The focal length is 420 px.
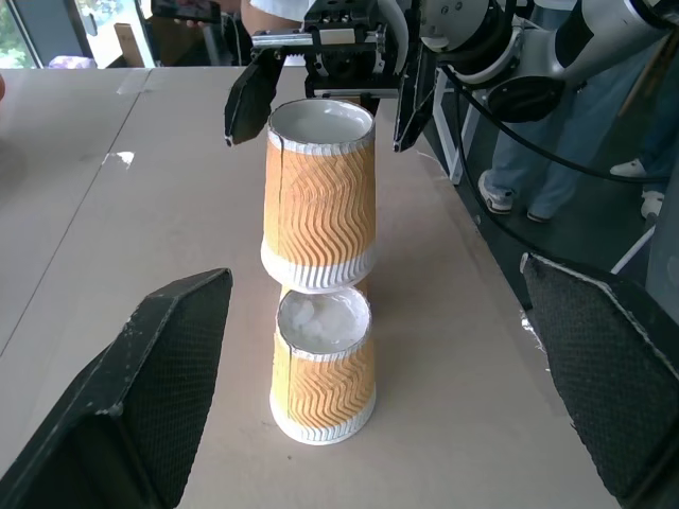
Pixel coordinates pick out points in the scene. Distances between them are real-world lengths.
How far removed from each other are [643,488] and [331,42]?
0.216 metres

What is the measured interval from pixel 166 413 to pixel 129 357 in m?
0.012

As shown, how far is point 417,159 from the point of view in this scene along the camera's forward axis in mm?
487

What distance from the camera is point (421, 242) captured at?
0.382 m

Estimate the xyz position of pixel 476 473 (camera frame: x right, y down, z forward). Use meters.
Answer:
(0.080, 0.126, 0.239)

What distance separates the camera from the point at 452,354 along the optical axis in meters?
0.297

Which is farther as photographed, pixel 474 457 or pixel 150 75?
pixel 150 75

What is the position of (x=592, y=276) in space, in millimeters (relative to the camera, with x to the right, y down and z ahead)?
(47, 3, 76)

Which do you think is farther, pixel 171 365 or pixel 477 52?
pixel 477 52

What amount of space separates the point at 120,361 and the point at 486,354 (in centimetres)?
27.8

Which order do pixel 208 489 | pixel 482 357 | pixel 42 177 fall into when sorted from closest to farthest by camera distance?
pixel 208 489, pixel 482 357, pixel 42 177

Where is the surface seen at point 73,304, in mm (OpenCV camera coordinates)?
(-207, 37, 322)

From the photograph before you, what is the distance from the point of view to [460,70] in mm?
355

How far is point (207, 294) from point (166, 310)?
0.015 meters

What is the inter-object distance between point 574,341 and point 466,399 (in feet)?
0.694

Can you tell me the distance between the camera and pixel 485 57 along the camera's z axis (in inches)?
13.29

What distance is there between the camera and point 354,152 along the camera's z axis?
18.7 centimetres

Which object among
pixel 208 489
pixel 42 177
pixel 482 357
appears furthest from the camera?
pixel 42 177

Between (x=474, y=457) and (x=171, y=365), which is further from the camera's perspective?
(x=474, y=457)

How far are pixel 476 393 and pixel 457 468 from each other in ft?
0.170

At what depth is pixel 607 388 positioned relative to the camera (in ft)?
0.230

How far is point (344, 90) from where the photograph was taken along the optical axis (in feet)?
0.794

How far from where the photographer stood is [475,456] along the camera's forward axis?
24.6cm
